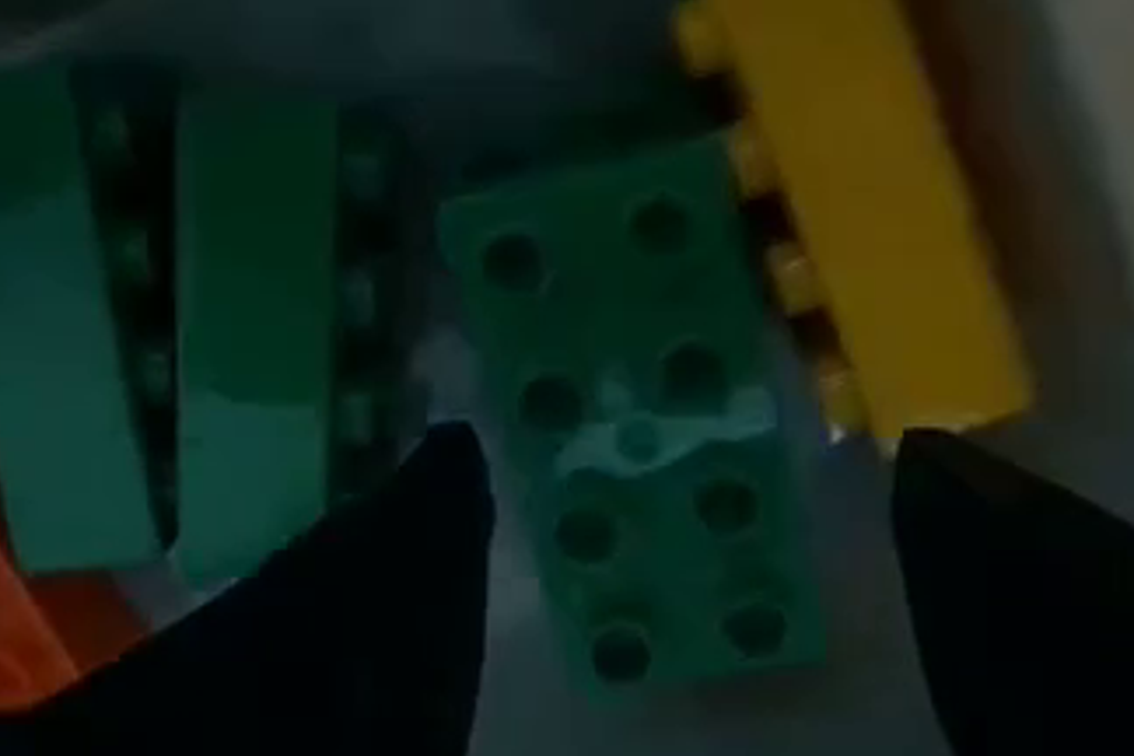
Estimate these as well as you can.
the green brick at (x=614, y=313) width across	0.03 metres
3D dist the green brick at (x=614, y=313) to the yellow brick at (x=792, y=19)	0.04 metres
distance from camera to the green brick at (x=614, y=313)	0.12 metres
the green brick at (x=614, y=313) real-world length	0.06 metres
